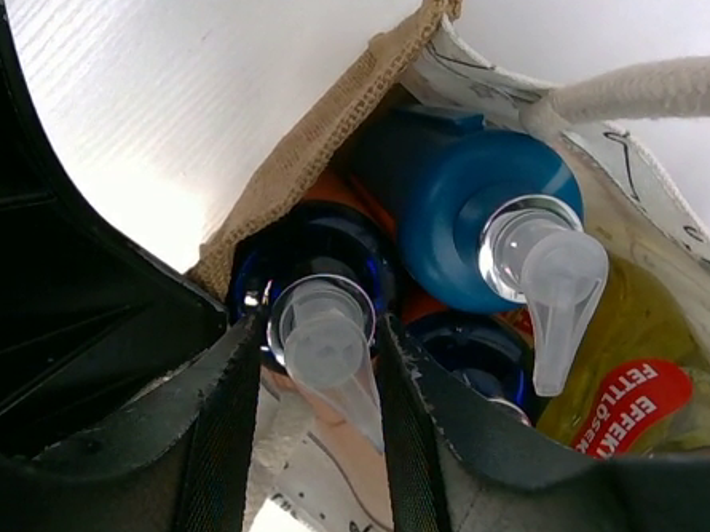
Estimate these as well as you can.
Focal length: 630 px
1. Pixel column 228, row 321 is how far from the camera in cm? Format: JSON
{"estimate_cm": 17.5}
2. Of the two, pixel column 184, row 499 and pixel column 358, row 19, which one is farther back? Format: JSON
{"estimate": "pixel column 358, row 19"}
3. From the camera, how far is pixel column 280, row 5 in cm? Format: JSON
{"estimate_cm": 29.1}
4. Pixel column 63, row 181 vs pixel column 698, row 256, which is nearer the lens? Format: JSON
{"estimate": "pixel column 63, row 181"}
